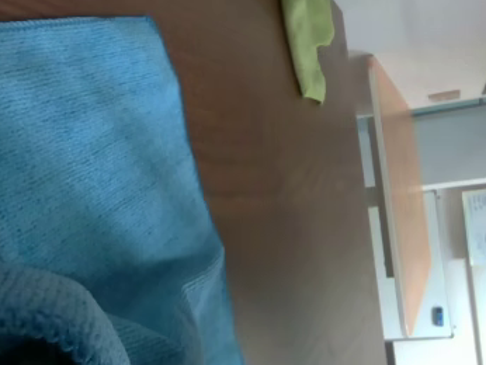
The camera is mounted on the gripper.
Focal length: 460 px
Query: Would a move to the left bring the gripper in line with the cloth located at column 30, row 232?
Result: Yes
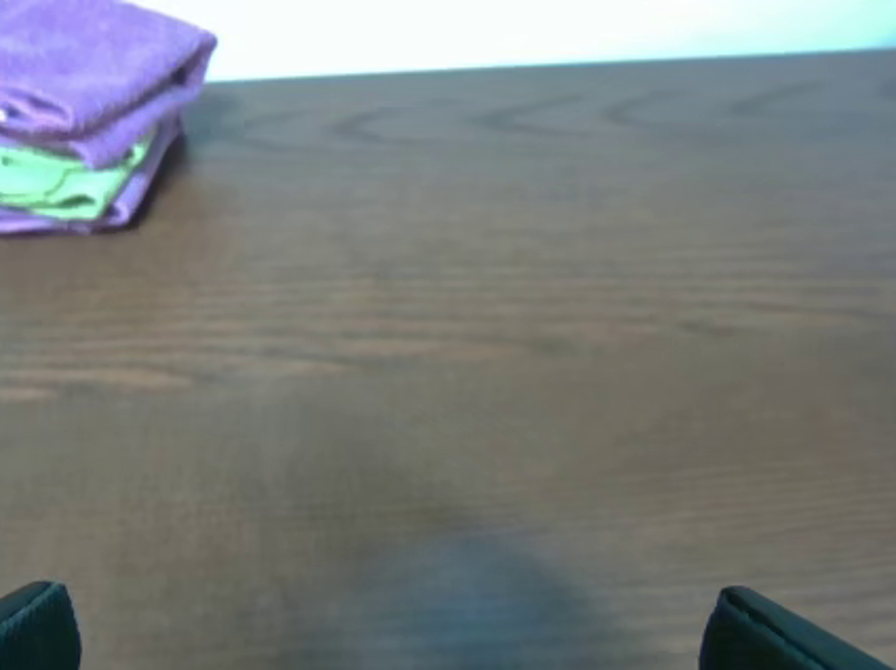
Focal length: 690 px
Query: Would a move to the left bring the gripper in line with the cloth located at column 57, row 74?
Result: Yes
